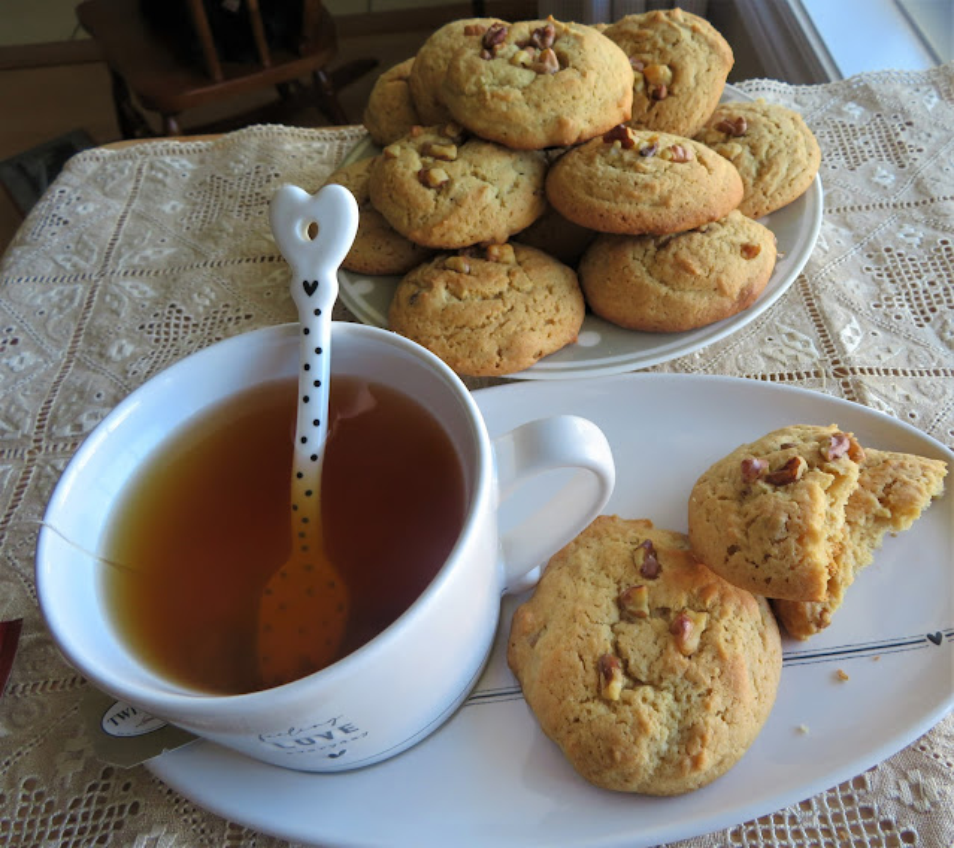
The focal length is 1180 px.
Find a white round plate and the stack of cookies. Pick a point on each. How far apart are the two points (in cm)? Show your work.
White round plate: at (608, 336), depth ≈ 43.7 cm
Stack of cookies: at (566, 184), depth ≈ 43.3 cm
Offset across the image ≈ 5.8 cm
Depth offset = 43.7 - 43.3 = 0.4 cm
Straight-line distance = √(offset across the image² + depth offset²) = √(5.8² + 0.4²) = 5.8 cm
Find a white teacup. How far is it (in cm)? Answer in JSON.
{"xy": [399, 654], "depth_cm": 27.5}
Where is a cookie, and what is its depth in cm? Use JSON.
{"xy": [645, 659], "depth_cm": 31.2}
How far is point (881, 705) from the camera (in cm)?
31.1
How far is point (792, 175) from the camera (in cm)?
46.6
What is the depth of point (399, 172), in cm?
44.7
